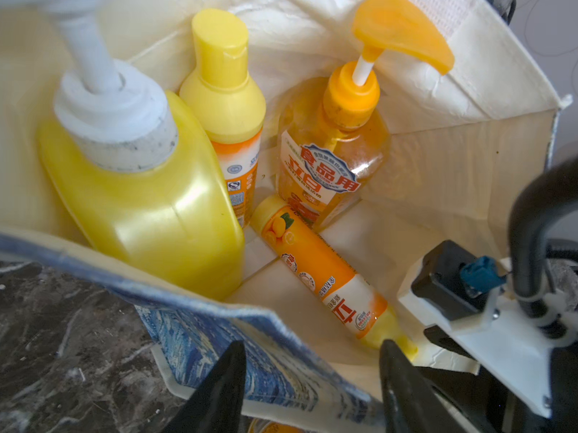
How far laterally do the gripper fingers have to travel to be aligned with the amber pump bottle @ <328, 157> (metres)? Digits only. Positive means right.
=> 0.014
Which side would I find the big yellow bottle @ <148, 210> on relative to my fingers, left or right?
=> left
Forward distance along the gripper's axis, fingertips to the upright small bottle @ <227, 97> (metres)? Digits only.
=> 0.089
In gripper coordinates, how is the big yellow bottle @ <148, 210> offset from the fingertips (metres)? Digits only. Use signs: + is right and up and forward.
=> [-0.076, 0.039, 0.040]
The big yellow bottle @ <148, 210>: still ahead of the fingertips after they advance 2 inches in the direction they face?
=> No
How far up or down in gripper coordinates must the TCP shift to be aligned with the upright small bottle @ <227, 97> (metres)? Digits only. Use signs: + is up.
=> 0.082
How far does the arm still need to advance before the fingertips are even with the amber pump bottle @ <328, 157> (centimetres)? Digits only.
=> 14.1
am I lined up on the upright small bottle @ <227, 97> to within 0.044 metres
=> No
